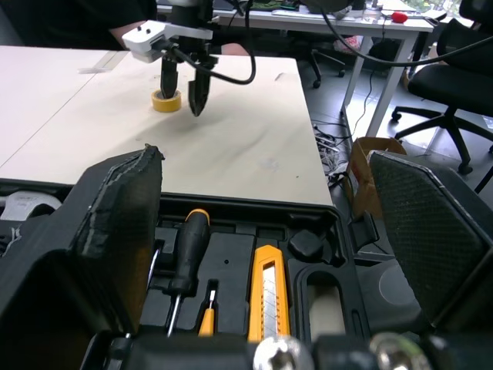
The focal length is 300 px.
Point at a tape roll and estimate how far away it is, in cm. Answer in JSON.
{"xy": [165, 105], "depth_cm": 48.2}
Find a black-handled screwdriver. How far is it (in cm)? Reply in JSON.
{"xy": [192, 243], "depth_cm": 25.9}
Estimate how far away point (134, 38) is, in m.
0.353
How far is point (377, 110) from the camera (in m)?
1.329
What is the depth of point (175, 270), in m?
0.244
